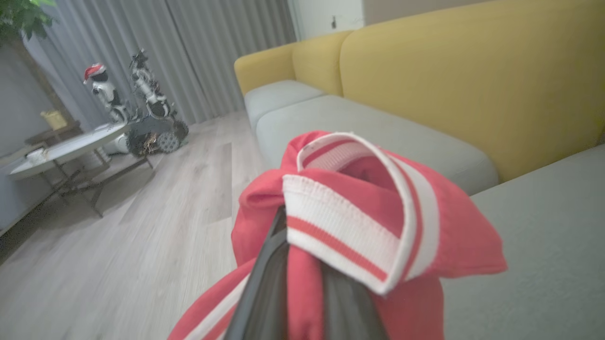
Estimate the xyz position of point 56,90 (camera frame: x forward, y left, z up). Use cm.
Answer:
(255.2, 287.6, 105.4)

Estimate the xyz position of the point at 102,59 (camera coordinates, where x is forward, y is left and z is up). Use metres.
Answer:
(2.713, 2.448, 1.484)

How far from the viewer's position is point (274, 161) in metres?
0.868

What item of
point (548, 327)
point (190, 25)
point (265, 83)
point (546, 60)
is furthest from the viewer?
point (190, 25)

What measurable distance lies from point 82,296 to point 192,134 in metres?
2.144

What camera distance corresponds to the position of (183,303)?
0.815 metres

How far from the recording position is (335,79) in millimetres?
1510

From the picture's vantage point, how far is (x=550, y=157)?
552 mm

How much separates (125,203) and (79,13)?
8.572 ft

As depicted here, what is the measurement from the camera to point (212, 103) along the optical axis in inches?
128.82

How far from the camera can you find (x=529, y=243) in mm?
318

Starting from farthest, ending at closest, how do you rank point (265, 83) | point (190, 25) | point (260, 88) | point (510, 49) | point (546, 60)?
point (190, 25)
point (265, 83)
point (260, 88)
point (510, 49)
point (546, 60)

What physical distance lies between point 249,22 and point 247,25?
43 millimetres

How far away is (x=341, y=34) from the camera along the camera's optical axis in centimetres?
143.4

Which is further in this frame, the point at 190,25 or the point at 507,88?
the point at 190,25

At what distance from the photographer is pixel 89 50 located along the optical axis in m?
2.640

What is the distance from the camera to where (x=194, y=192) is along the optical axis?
1.511 metres

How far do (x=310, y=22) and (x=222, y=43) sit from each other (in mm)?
1247

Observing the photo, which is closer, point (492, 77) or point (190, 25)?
point (492, 77)

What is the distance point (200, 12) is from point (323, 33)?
1685 millimetres

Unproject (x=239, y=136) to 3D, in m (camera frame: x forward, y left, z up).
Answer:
(2.312, 0.621, 0.442)

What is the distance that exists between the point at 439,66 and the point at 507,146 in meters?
0.318

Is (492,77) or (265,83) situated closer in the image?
(492,77)
